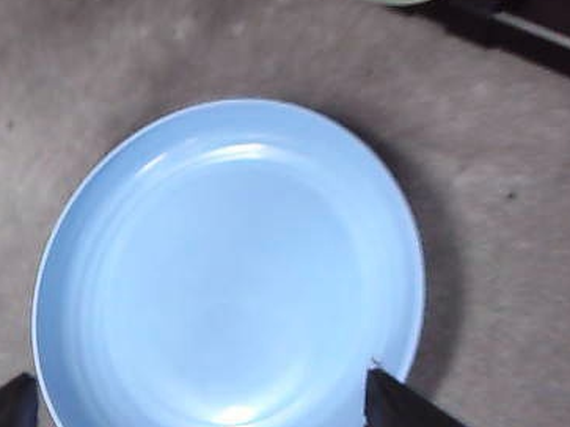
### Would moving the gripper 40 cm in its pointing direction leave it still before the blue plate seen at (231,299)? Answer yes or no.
No.

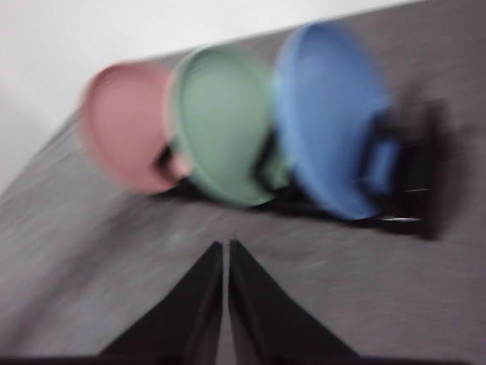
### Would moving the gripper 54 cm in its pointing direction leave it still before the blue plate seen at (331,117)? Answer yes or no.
No.

